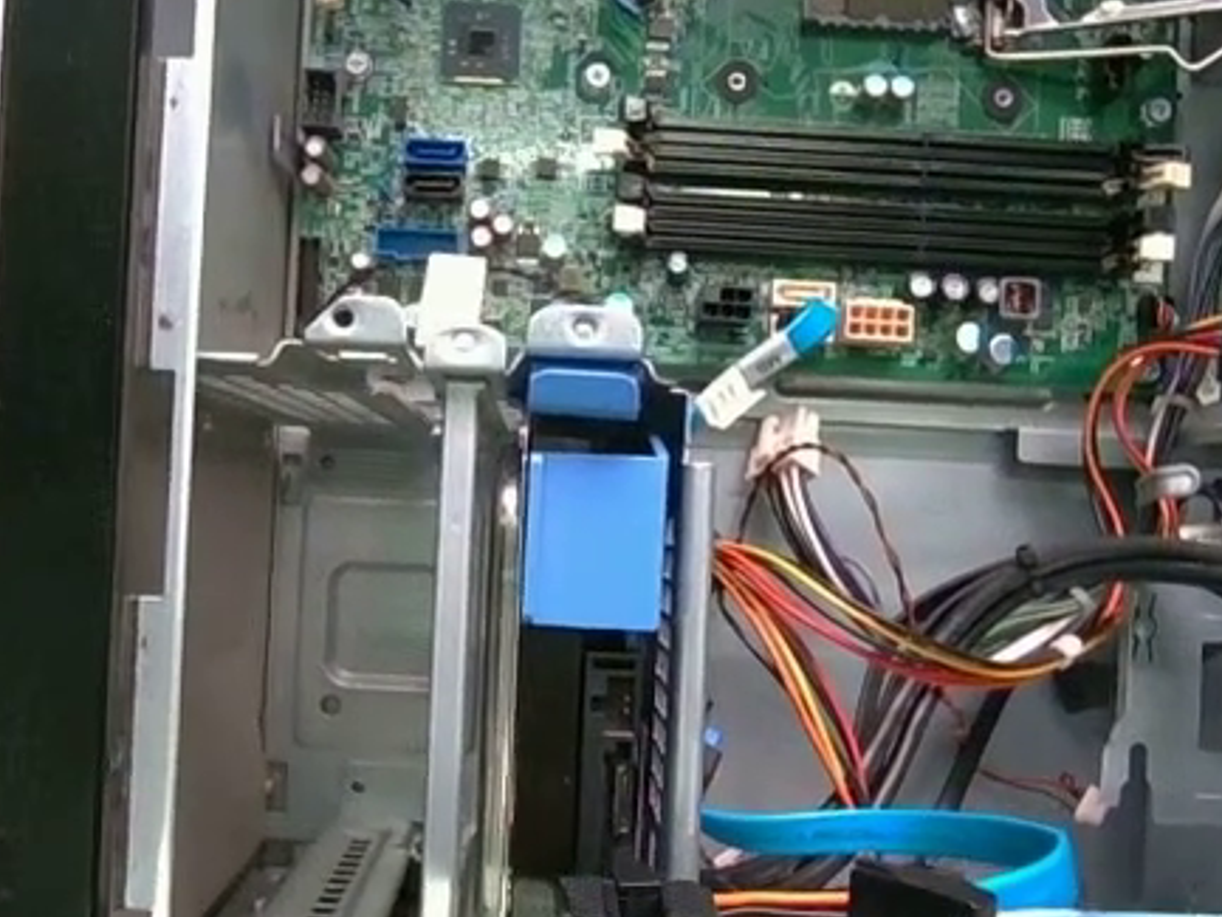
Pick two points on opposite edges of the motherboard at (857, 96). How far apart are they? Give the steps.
Actual span ≈ 24.2 cm
Opposite edges: (304, 91), (1176, 99)
Apparent span = √((1176 - 304)² + (99 - 91)²) = 872 px
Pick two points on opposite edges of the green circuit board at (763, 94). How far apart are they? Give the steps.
Actual span ≈ 23.4 cm
Opposite edges: (330, 89), (1174, 99)
Apparent span = √((1174 - 330)² + (99 - 89)²) = 844 px
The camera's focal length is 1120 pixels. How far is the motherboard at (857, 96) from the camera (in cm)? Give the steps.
Depth = focal length · actual span / apparent span = 1120 · 24.2 / 872 = 31.1 cm
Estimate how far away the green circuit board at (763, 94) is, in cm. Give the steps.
Depth = focal length · actual span / apparent span = 1120 · 23.4 / 844 = 31.1 cm
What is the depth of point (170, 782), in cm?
15.6
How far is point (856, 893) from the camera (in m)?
0.132
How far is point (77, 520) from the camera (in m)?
0.150
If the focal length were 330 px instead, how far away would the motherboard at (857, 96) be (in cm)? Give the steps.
Depth = focal length · actual span / apparent span = 330 · 24.2 / 872 = 9.2 cm
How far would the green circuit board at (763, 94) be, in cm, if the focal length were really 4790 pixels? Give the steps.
Depth = focal length · actual span / apparent span = 4790 · 23.4 / 844 = 132.8 cm
